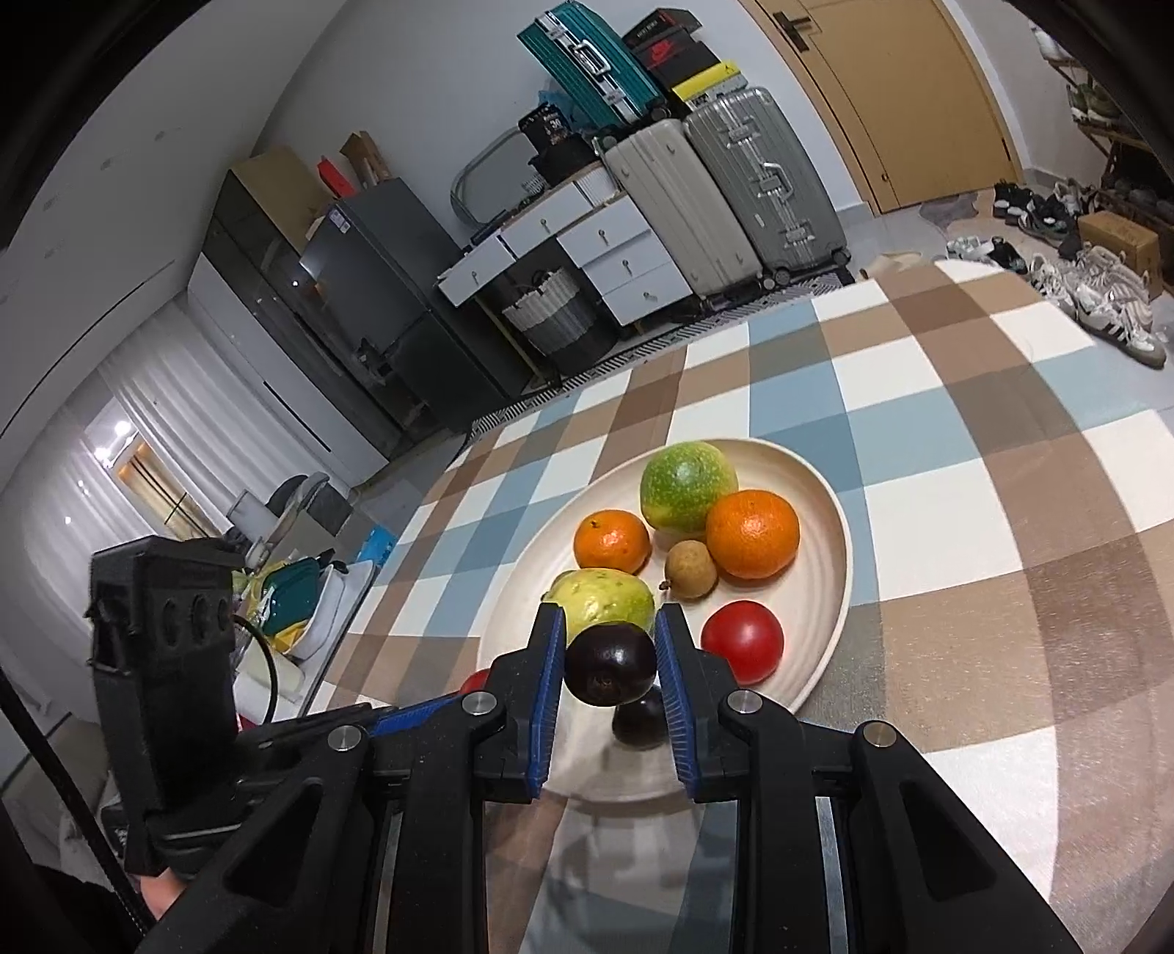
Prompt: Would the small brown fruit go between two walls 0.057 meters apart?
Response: yep

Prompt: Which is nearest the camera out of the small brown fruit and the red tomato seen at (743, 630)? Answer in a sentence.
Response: Depth-wise, of the small brown fruit and the red tomato seen at (743, 630), the nearer is the red tomato.

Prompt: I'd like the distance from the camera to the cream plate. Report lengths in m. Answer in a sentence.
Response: The estimated depth of the cream plate from the camera is 0.181 meters.

